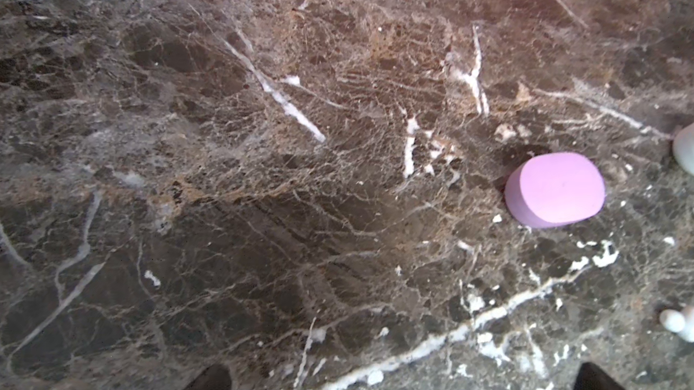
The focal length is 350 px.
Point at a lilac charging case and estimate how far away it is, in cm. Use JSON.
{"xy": [555, 190], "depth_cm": 20.9}
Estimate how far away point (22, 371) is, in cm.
15.0
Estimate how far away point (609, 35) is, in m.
0.299
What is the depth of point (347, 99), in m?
0.224
